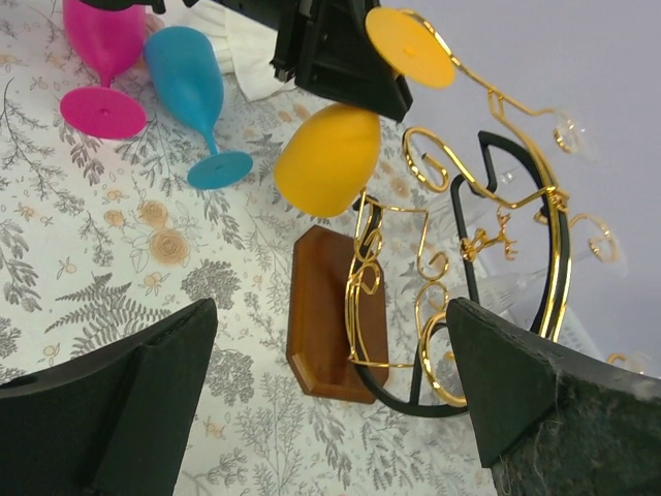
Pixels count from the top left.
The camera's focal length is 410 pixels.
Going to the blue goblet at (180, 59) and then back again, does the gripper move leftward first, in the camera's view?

yes

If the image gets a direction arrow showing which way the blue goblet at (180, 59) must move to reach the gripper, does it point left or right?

right

